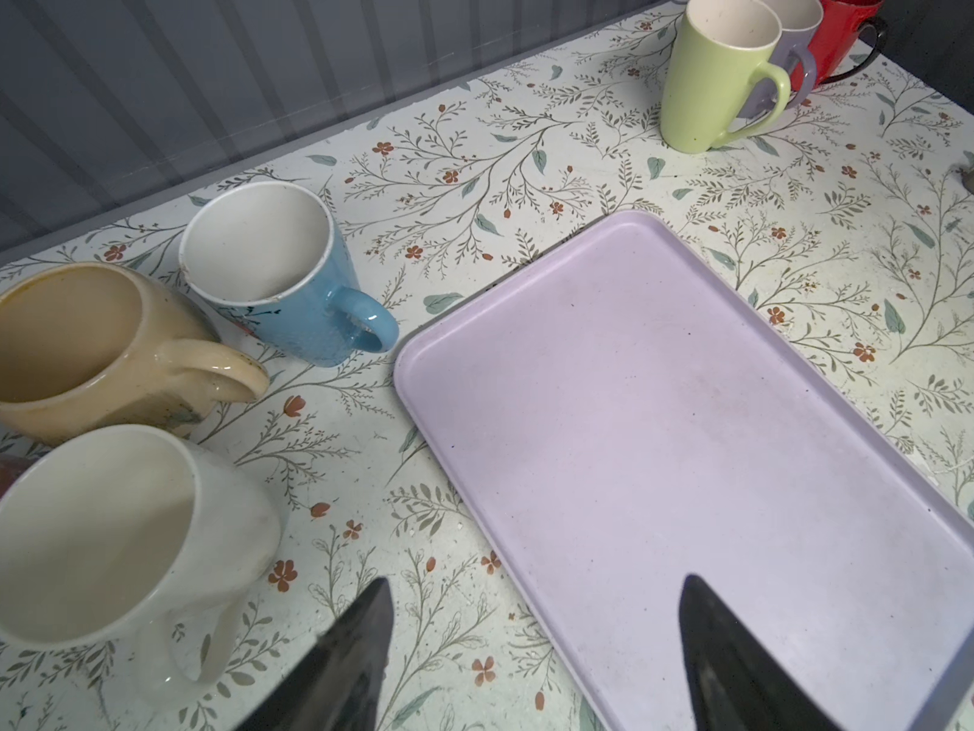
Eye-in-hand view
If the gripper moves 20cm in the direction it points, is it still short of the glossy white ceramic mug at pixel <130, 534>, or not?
No
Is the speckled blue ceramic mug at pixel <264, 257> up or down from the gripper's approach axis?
Move up.
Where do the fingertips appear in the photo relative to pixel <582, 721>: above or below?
In the photo, the fingertips are above pixel <582, 721>.
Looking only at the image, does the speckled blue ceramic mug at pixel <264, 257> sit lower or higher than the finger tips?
In the image, the speckled blue ceramic mug at pixel <264, 257> appears higher than the finger tips.
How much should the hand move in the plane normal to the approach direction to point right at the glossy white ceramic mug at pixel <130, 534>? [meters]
Go 0.214m to the left and 0.085m down.
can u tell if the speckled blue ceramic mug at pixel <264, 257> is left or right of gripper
left
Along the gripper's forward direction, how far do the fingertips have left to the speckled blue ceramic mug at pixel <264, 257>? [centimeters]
Close to 21.6cm.
